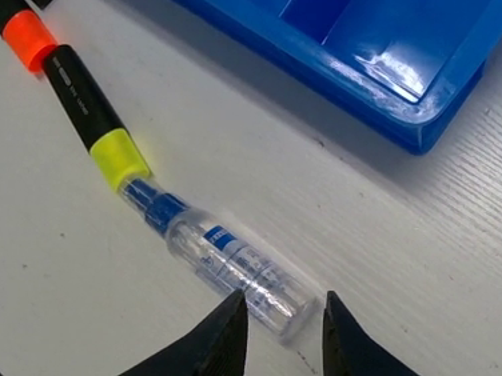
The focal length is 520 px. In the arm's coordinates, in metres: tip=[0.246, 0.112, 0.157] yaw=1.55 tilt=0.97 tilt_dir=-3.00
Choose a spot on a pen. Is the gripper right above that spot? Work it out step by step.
Pen: pixel (16, 23)
Going straight down, the gripper lands at: (355, 292)
Offset right in the image ≈ -0.216 m
Offset up in the image ≈ 0.171 m
Image right, in the arm's axes = (cos(yaw), sin(yaw)) = (cos(1.55), sin(1.55)) = (0.021, 1.000)
Image up, in the arm's axes = (-sin(yaw), cos(yaw)) = (-1.000, 0.021)
Move = offset right · image right + offset up · image up = -0.216 · (0.021, 1.000) + 0.171 · (-1.000, 0.021) = (-0.176, -0.212) m
Goal = tip + move = (0.246, 0.112) + (-0.176, -0.212) = (0.070, -0.100) m
Length of the move = √((-0.176)² + (-0.212)²) = 0.276 m
Lined up (within 0.02 m)? 0.276 ≥ 0.02, so no
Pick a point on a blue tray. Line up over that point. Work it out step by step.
Blue tray: pixel (387, 11)
Going straight down, the gripper lands at: (355, 292)
Offset right in the image ≈ 0.020 m
Offset up in the image ≈ 0.154 m
Image right, in the arm's axes = (cos(yaw), sin(yaw)) = (cos(1.55), sin(1.55)) = (0.021, 1.000)
Image up, in the arm's axes = (-sin(yaw), cos(yaw)) = (-1.000, 0.021)
Move = offset right · image right + offset up · image up = 0.020 · (0.021, 1.000) + 0.154 · (-1.000, 0.021) = (-0.154, 0.023) m
Goal = tip + move = (0.246, 0.112) + (-0.154, 0.023) = (0.092, 0.135) m
Length of the move = √((-0.154)² + 0.023²) = 0.156 m
Lined up before the move (within 0.02 m)? 0.156 ≥ 0.02, so no
